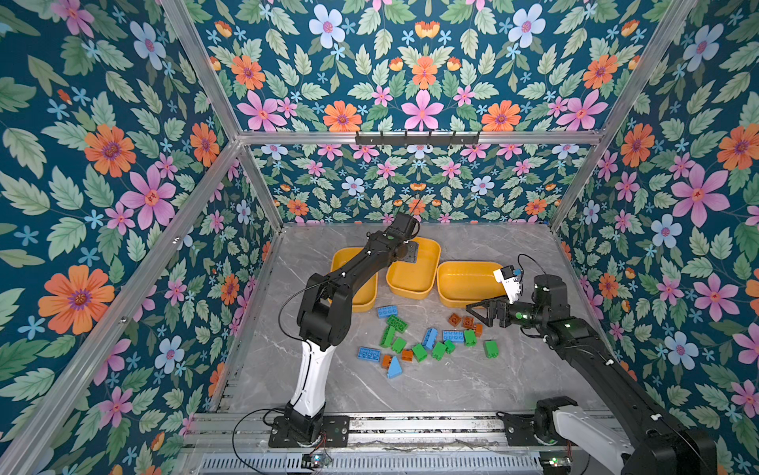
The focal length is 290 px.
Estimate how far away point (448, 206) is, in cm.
119.1
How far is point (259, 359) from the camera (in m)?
0.876
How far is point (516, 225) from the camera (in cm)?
124.6
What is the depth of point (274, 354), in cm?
88.2
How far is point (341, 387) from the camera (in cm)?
82.9
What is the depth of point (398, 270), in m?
1.082
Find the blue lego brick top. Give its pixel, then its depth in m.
(385, 312), 0.956 m
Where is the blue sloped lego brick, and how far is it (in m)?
(394, 370), 0.830 m
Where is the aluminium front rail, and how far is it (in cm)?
(430, 443), 73.8 cm
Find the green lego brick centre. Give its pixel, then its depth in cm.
(469, 335), 89.6 cm
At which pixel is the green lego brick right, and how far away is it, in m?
(491, 349), 0.891 m
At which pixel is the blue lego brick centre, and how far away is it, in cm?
(429, 338), 88.1 cm
